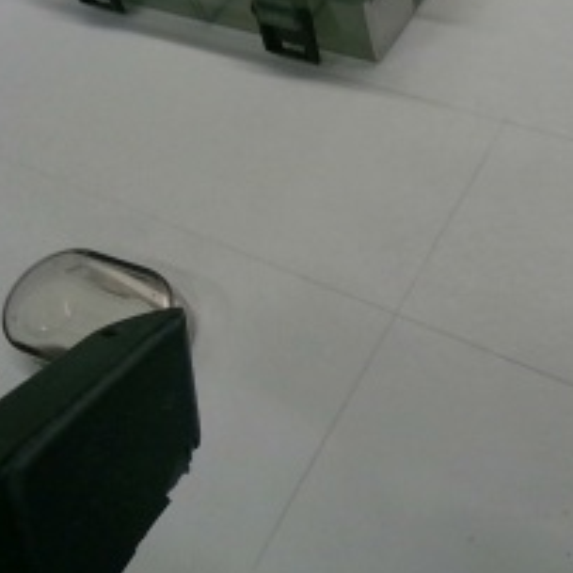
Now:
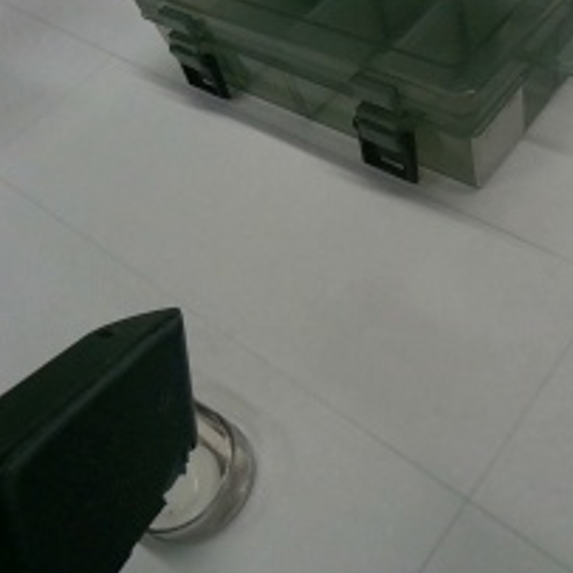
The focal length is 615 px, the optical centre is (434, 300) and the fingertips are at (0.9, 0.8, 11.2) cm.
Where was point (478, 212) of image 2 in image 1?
[379, 81]
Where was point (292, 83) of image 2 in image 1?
out of view
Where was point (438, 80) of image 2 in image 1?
out of view
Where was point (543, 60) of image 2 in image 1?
out of view
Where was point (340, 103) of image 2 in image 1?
[238, 3]
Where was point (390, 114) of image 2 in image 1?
out of view
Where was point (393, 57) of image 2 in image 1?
out of view
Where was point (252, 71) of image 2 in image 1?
out of view
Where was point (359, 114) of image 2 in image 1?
out of view
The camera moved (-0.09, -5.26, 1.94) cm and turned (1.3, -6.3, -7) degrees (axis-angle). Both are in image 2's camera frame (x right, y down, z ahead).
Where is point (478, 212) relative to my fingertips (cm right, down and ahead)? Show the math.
Same point in image 1: (379, 81)
Lens distortion: small
Corrected for the turn = (379, 81) rotated by (-1.3, 6.3, 7) degrees = (473, 96)
Disparity in y = 96 − 212 = -116 px
Pixels from centre = 96 − 300 = -204 px
Depth = (focal length × move down − pixels from centre × move ahead) ÷ disparity = (615 × (-5.26) − (-204) × 1.94) ÷ (-116) = (-3234.9 − (-395.76)) ÷ (-116) = -2839.14 ÷ (-116) = 24.5 cm
Right of the camera = (x − centre x) × depth ÷ focal length = (478 − 434) × 24.5 ÷ 615 = 1.8 cm
Down from the camera = (y − centre y) × depth ÷ focal length = (212 − 300) × 24.5 ÷ 615 = -3.5 cm
From the fingertips = (right, down, depth) − fingertips = (1.8, -3.5, 24.5) − (0.9, 0.8, 11.2) = (0.9, -4.3, 13.3) cm
Between the fingers? no
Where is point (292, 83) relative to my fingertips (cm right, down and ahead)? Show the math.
Same point in image 1: out of view, so can't triangulate
Depth by eye ≈ 26.7 cm
Right of the camera = (x − centre x) × depth ÷ focal length = (292 − 434) × 26.7 ÷ 615 = -6.2 cm
Down from the camera = (y − centre y) × depth ÷ focal length = (83 − 300) × 26.7 ÷ 615 = -9.4 cm
From the fingertips = (right, down, depth) − fingertips = (-6.2, -9.4, 26.7) − (0.9, 0.8, 11.2) = (-7.1, -10.2, 15.5) cm
Between the fingers? no
